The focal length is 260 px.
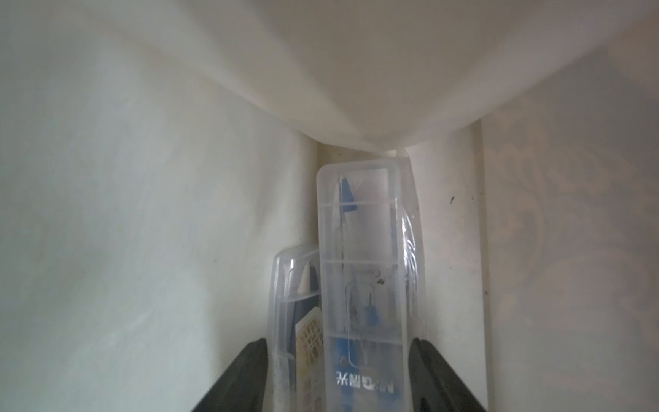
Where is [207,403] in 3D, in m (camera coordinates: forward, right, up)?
(0.064, -0.030, -0.045)

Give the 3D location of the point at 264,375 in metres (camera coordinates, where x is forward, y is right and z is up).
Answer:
(0.090, -0.023, -0.055)

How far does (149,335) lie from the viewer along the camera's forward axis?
94mm

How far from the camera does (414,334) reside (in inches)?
5.65

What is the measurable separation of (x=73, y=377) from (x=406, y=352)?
0.433ft

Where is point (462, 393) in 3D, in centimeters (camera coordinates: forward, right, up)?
(6.6, 3.5, -4.5)

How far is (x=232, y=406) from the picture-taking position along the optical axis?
66 mm

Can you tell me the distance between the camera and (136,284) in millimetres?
89

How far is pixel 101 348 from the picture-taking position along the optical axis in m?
0.082

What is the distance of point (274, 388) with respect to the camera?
0.136 metres

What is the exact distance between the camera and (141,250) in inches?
3.51

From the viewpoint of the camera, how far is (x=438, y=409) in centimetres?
7.0

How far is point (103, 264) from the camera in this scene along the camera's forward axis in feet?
0.266
